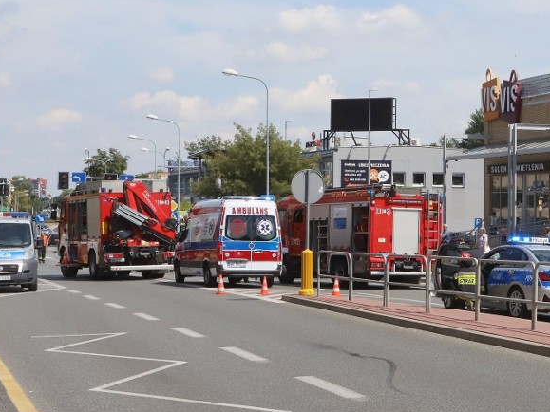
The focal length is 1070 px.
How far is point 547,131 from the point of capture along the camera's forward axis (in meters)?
48.3

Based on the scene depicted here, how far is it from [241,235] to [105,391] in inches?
733

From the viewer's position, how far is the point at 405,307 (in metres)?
20.2

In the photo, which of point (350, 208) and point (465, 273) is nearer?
point (465, 273)

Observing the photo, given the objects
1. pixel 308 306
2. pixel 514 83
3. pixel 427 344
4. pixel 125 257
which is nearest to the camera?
pixel 427 344

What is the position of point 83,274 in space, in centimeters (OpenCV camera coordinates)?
(-729, 262, 4064)

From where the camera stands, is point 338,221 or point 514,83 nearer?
point 338,221

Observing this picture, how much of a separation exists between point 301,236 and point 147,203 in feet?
16.5

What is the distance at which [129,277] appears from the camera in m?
37.2

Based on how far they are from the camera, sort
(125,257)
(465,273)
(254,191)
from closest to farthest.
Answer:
(465,273), (125,257), (254,191)

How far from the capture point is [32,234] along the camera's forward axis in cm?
2849

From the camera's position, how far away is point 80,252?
119 feet

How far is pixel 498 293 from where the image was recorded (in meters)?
18.7

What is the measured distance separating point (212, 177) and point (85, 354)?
58644 mm

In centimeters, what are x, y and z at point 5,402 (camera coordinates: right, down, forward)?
(-248, 181, 985)

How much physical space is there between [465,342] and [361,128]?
6480 cm

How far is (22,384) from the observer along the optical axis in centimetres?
1115

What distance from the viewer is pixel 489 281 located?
1830 cm

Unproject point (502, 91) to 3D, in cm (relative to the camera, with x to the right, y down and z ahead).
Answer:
(1113, -561, 5201)

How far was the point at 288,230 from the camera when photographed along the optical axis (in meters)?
33.9

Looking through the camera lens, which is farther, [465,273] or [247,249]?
[247,249]

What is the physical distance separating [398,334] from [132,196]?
62.5 feet

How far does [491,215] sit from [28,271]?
31.5 metres
